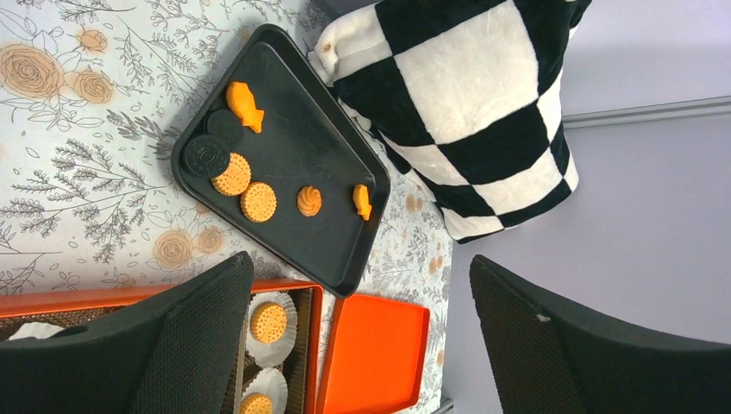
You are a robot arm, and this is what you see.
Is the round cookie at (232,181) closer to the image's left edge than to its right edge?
Yes
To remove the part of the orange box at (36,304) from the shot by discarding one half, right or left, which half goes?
Left
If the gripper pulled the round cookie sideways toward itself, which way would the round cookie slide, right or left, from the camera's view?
Right
